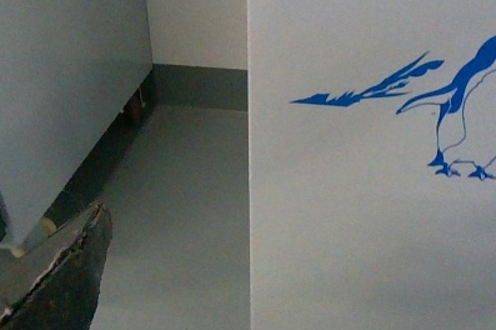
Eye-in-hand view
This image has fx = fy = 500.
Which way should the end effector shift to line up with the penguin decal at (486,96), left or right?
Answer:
right
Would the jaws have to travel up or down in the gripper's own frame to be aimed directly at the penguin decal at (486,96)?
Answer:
down
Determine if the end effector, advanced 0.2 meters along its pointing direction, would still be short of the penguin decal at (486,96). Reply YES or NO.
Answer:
YES
